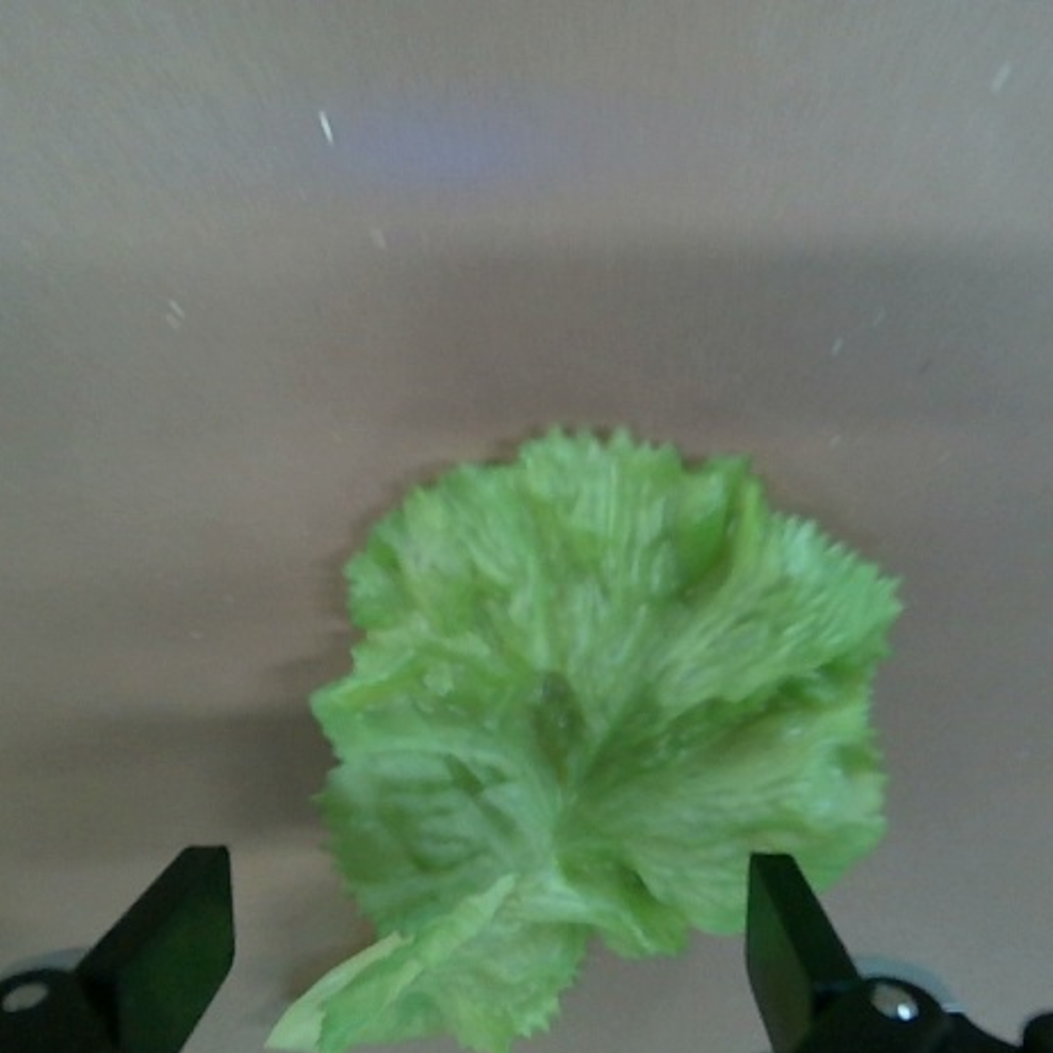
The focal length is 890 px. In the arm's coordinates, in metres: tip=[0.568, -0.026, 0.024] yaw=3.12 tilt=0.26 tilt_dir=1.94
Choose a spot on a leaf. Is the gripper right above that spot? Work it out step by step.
Leaf: pixel (607, 739)
Where the gripper would land: (494, 830)
Offset right in the image ≈ 0.024 m
Offset up in the image ≈ 0.015 m
Image right, in the arm's axes = (cos(yaw), sin(yaw)) = (cos(3.12), sin(3.12)) = (-1.000, 0.022)
Image up, in the arm's axes = (-sin(yaw), cos(yaw)) = (-0.022, -1.000)
Move = offset right × image right + offset up × image up = 0.024 × (-1.000, 0.022) + 0.015 × (-0.022, -1.000) = (-0.024, -0.014) m
New position = tip + move = (0.568, -0.026) + (-0.024, -0.014) = (0.544, -0.040) m
Distance to move = √((-0.024)² + (-0.014)²) = 0.028 m
Lined up (within 0.02 m)? 0.028 ≥ 0.02, so no
